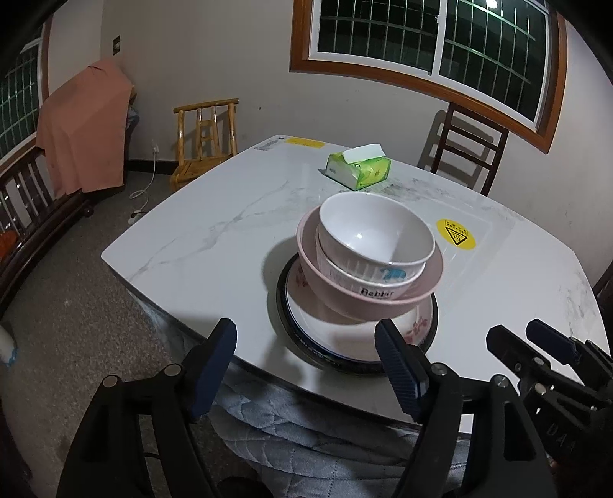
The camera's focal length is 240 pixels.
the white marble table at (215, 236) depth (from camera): 36.3 cm
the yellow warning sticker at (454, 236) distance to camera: 41.0 cm
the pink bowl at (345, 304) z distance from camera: 19.1 cm
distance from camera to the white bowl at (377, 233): 25.7 cm
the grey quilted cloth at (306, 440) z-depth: 21.7 cm
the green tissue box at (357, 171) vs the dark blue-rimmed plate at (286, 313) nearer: the dark blue-rimmed plate
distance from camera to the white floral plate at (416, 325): 23.8 cm
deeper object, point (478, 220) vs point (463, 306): point (478, 220)
